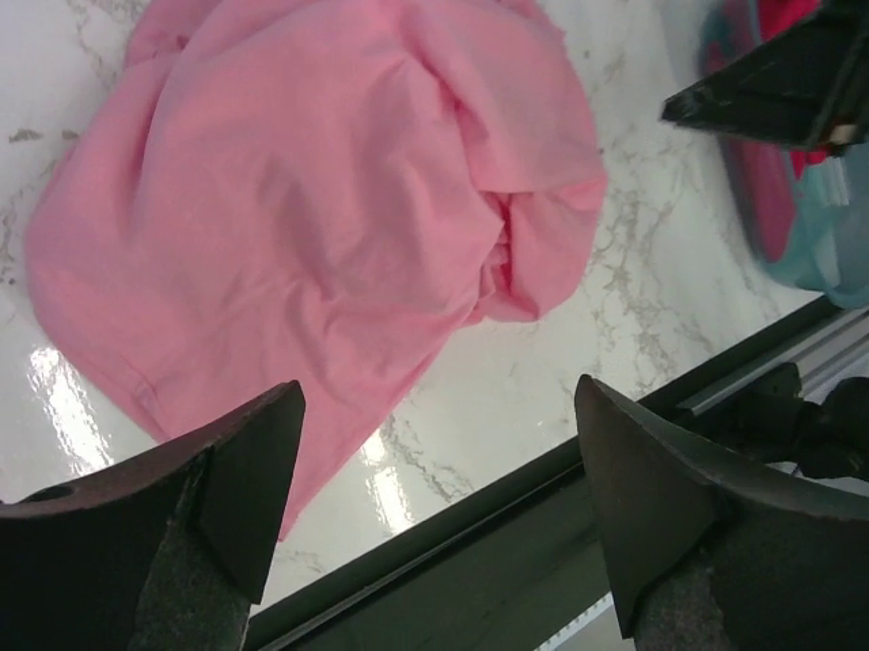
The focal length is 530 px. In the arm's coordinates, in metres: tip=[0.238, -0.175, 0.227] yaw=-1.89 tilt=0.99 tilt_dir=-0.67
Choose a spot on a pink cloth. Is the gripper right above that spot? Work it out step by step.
Pink cloth: pixel (308, 186)
Going straight down, the gripper lands at: (284, 366)
Offset right in the image ≈ 0.004 m
Offset up in the image ≈ 0.106 m
Image right, in the arm's axes = (cos(yaw), sin(yaw)) = (cos(-1.89), sin(-1.89)) = (-0.314, -0.949)
Image up, in the arm's axes = (-sin(yaw), cos(yaw)) = (0.949, -0.314)
Move = offset right × image right + offset up × image up = 0.004 × (-0.314, -0.949) + 0.106 × (0.949, -0.314) = (0.099, -0.037) m
New position = tip + move = (0.238, -0.175) + (0.099, -0.037) = (0.337, -0.212) m
Length of the move = √(0.099² + (-0.037)²) = 0.106 m
Lined up (within 0.02 m)? 0.106 ≥ 0.02, so no
